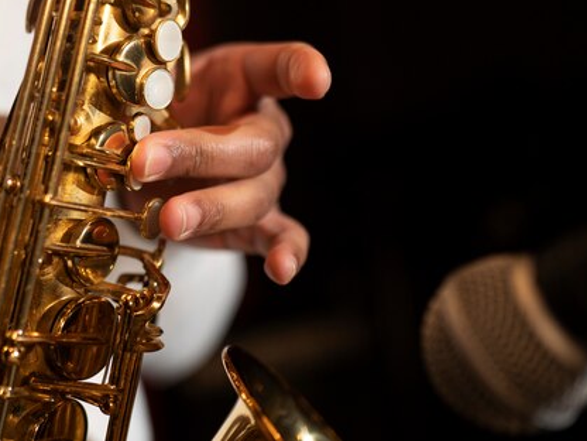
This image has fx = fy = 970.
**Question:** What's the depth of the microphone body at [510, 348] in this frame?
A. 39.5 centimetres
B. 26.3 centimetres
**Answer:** B.

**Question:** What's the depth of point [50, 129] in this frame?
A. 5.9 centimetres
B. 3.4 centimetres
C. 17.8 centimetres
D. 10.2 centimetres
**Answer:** C.

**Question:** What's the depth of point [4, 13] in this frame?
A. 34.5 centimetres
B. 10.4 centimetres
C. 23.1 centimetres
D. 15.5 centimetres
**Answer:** C.

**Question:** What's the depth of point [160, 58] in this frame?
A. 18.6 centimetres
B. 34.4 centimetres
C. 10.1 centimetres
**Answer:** A.

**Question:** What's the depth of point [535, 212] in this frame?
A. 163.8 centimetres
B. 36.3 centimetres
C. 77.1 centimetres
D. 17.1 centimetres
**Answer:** B.

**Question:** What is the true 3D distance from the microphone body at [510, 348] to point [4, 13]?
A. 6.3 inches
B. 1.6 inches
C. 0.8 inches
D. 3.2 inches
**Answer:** A.

